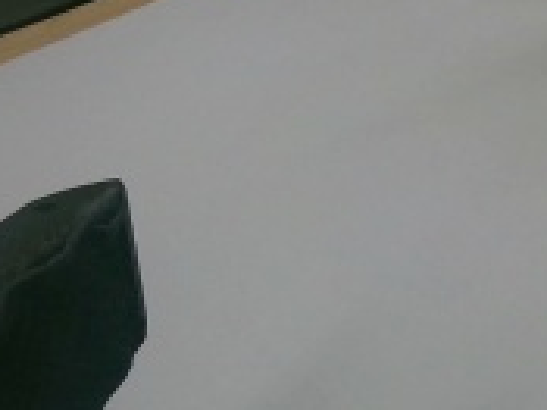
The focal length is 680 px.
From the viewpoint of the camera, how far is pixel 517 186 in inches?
9.51

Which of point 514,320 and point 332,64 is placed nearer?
point 514,320

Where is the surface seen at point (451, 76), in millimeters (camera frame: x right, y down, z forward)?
(86, -62, 320)

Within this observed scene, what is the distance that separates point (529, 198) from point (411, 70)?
11.9 cm

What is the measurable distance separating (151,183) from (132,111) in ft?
0.226

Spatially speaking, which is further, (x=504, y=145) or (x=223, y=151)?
(x=223, y=151)

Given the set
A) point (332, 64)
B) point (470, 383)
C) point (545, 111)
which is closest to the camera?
point (470, 383)

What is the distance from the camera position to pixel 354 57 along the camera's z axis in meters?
0.355

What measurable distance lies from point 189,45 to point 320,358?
0.835ft

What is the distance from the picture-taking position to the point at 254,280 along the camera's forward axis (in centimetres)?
22.9

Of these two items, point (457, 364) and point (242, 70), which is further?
point (242, 70)

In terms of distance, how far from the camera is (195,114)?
33.3 cm

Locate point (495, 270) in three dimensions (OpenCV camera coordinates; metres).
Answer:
(0.071, 0.021, 0.209)

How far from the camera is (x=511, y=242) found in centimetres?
21.7

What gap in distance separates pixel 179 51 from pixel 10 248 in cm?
32.9

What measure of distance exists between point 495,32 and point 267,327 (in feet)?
0.740

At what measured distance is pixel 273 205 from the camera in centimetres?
26.2

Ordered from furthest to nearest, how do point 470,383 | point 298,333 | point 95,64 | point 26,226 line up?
point 95,64, point 298,333, point 470,383, point 26,226

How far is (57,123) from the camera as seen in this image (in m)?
0.349

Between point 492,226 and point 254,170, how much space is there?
0.102m

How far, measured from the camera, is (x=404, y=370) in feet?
0.605

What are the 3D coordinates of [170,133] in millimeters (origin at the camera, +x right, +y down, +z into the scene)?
(-45, -32, 323)

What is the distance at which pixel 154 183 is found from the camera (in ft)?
0.951
